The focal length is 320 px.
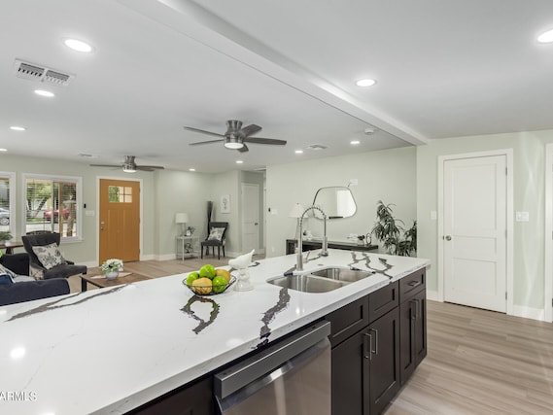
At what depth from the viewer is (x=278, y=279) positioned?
6.94ft

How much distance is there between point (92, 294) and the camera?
1.62 metres

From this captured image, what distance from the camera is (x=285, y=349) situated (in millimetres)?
1222

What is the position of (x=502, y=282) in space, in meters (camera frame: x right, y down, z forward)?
(2.82, 0.93, 3.99)

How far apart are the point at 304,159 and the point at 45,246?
4696mm

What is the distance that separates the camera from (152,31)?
5.94ft

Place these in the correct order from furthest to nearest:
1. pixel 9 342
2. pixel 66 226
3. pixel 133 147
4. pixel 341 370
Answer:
1. pixel 66 226
2. pixel 133 147
3. pixel 341 370
4. pixel 9 342

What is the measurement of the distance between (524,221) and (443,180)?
3.39ft

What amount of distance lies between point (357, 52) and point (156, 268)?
240 inches

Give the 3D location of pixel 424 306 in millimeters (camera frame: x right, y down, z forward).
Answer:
(1210, 811, 2630)

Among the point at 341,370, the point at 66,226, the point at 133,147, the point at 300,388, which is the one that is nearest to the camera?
the point at 300,388

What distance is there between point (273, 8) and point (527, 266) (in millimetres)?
4145

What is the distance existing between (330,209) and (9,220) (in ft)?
19.6

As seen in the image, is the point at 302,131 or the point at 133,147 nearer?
the point at 302,131

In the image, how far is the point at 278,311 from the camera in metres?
1.39

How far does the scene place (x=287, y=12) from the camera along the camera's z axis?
1.63 meters

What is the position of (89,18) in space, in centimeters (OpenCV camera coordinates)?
(-97, -99, 170)

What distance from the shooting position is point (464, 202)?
4.25m

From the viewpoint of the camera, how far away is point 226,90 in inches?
105

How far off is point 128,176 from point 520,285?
24.9 ft

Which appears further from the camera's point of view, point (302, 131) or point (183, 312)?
point (302, 131)

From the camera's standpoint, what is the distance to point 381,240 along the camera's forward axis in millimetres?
5084

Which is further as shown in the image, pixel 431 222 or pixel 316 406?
pixel 431 222
